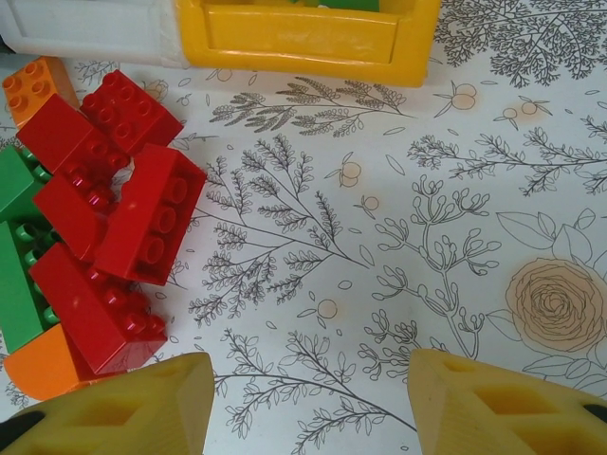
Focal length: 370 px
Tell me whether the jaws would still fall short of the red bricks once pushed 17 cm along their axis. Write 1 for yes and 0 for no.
0

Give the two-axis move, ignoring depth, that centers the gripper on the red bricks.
7.5 cm left, then 0.1 cm up.

